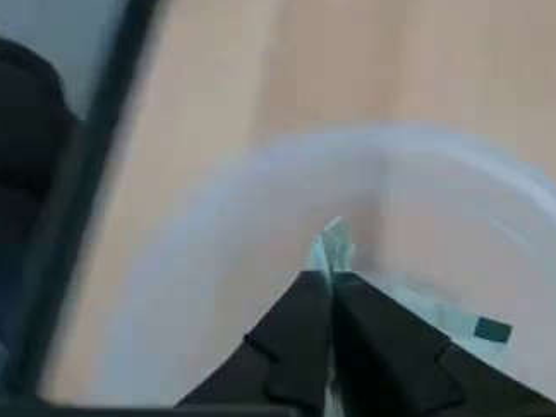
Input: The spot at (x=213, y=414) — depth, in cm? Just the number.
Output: 3.5
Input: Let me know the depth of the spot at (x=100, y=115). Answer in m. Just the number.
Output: 0.199
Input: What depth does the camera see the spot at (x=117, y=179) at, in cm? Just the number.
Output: 18.9
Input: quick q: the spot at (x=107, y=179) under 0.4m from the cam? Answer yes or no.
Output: Yes
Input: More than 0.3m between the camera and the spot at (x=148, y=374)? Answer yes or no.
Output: No
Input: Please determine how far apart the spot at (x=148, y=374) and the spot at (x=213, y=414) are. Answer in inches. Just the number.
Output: 5.4
